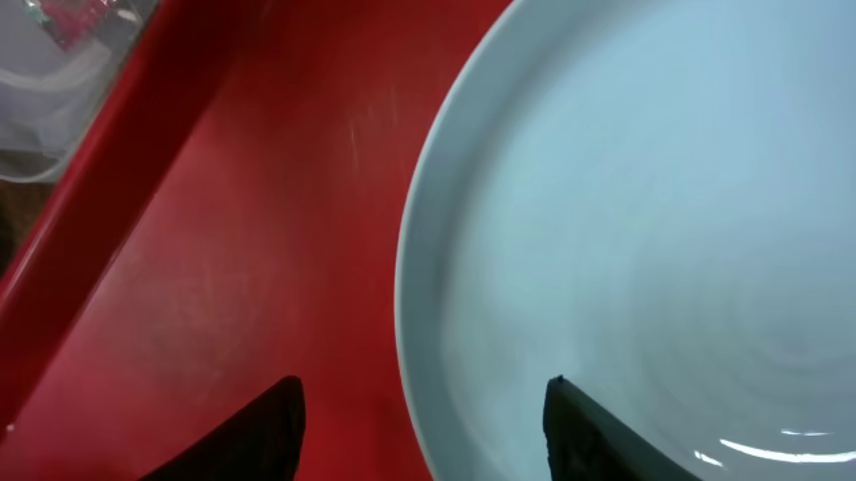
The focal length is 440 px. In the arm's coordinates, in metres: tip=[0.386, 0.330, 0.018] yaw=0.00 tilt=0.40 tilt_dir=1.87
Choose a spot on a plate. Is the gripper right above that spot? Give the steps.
Plate: pixel (642, 241)
Going straight down, the gripper lands at: (429, 379)
Error right in the image ≈ 0.054 m
Error up in the image ≈ 0.034 m
Image right, in the arm's axes = (cos(yaw), sin(yaw)) = (cos(0.00), sin(0.00)) = (1.000, 0.000)
Image up, in the arm's axes = (-sin(yaw), cos(yaw)) = (0.000, 1.000)
Move = error right × image right + error up × image up = 0.054 × (1.000, 0.000) + 0.034 × (0.000, 1.000) = (0.054, 0.034) m
New position = tip + move = (0.386, 0.330) + (0.054, 0.034) = (0.440, 0.364) m
Distance to move = √(0.054² + 0.034²) = 0.064 m
Lined up (within 0.02 m)? 0.064 ≥ 0.02, so no
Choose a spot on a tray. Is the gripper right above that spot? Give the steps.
Tray: pixel (241, 267)
Going straight down, the gripper lands at: (429, 379)
Error right in the image ≈ -0.060 m
Error up in the image ≈ 0.024 m
Image right, in the arm's axes = (cos(yaw), sin(yaw)) = (cos(0.00), sin(0.00)) = (1.000, 0.000)
Image up, in the arm's axes = (-sin(yaw), cos(yaw)) = (0.000, 1.000)
Move = error right × image right + error up × image up = -0.060 × (1.000, 0.000) + 0.024 × (0.000, 1.000) = (-0.060, 0.024) m
New position = tip + move = (0.386, 0.330) + (-0.060, 0.024) = (0.326, 0.354) m
Distance to move = √((-0.060)² + 0.024²) = 0.065 m
Lined up (within 0.02 m)? 0.065 ≥ 0.02, so no
